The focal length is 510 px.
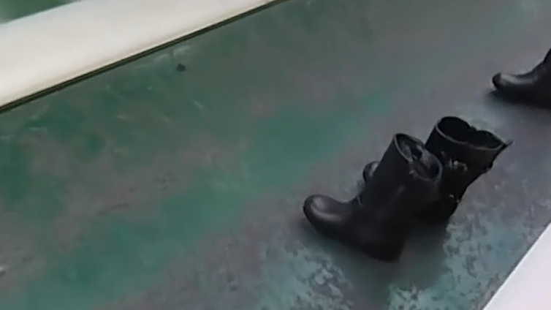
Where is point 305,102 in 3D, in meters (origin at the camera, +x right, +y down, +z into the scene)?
(0.065, -0.115, 1.126)

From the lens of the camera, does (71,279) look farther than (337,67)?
No

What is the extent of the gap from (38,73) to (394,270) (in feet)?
2.646

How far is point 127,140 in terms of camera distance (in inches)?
37.01

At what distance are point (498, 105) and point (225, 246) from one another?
714mm

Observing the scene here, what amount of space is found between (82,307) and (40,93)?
52.1 cm

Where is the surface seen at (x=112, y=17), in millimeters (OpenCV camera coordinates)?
(-386, -327, 1210)

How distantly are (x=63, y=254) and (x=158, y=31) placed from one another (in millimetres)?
618

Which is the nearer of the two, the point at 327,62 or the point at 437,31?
the point at 327,62

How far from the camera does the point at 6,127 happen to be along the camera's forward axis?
0.943m

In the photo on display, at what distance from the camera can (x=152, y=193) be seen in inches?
33.43

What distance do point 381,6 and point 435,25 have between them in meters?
0.165

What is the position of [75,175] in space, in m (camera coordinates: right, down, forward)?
(-0.336, 0.034, 0.858)

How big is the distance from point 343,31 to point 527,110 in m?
0.503

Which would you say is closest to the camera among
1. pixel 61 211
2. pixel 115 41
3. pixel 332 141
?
pixel 61 211

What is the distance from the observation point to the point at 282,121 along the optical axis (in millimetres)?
1062

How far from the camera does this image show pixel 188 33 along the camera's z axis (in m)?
1.217

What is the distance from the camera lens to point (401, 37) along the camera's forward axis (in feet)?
4.582

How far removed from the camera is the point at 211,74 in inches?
44.61

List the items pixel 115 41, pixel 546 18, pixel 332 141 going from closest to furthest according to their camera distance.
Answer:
1. pixel 332 141
2. pixel 115 41
3. pixel 546 18

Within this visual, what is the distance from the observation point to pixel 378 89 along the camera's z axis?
1.190 metres

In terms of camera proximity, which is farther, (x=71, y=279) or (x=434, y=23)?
(x=434, y=23)

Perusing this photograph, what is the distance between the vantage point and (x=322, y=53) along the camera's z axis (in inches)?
50.61
